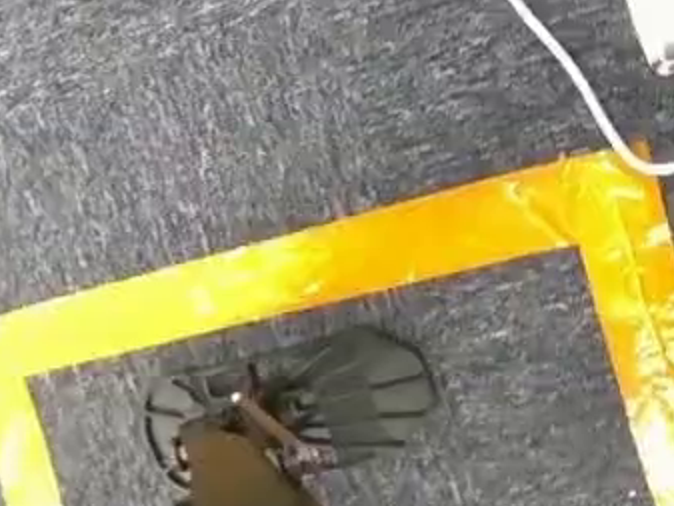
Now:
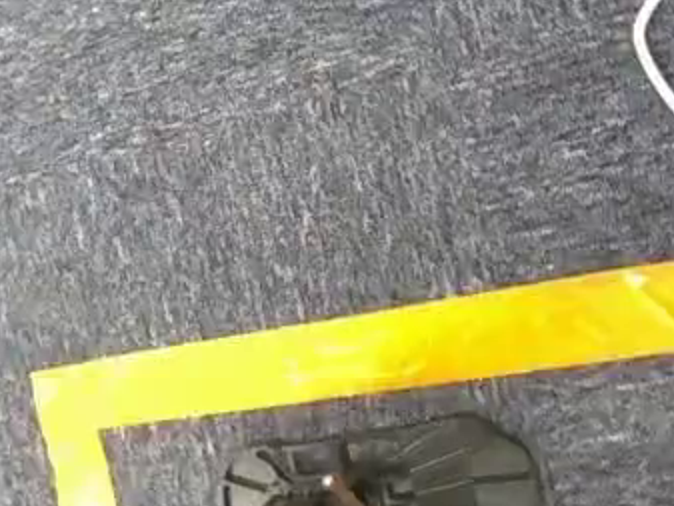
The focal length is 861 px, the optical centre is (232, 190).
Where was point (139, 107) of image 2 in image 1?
[38, 61]
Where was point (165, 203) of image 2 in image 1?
[70, 152]
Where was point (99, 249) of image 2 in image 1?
[11, 202]
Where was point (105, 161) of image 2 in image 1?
[10, 117]
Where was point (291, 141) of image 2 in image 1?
[184, 82]
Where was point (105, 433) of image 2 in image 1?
[30, 379]
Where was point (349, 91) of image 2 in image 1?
[235, 30]
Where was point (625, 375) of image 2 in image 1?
[502, 276]
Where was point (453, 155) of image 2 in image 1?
[335, 83]
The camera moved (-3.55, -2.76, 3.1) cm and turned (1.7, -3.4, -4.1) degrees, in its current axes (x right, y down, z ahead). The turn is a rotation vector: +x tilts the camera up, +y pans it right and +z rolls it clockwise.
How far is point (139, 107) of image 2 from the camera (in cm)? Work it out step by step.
In image 1: (38, 61)
Lens distortion: small
With the camera's turn undone = (38, 61) rotated by (-1.7, 3.4, 4.1) degrees = (100, 77)
Parallax in x = 100 - 139 = -39 px
Pixels from centre = 100 - 232 = -132 px
Depth = (focal length × move right - pixels from centre × move ahead) / parallax = (861 × (-3.55) - (-132) × 3.1) / (-39) = (-3056.55 - (-409.2)) / (-39) = -2647.35 / (-39) = 67.9 cm
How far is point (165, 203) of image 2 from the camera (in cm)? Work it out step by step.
In image 1: (70, 152)
Lens distortion: small
With the camera's turn undone = (70, 152) rotated by (-1.7, 3.4, 4.1) degrees = (125, 168)
Parallax in x = 125 - 165 = -40 px
Pixels from centre = 125 - 232 = -107 px
Depth = (focal length × move right - pixels from centre × move ahead) / parallax = (861 × (-3.55) - (-107) × 3.1) / (-40) = (-3056.55 - (-331.7)) / (-40) = -2724.85 / (-40) = 68.1 cm
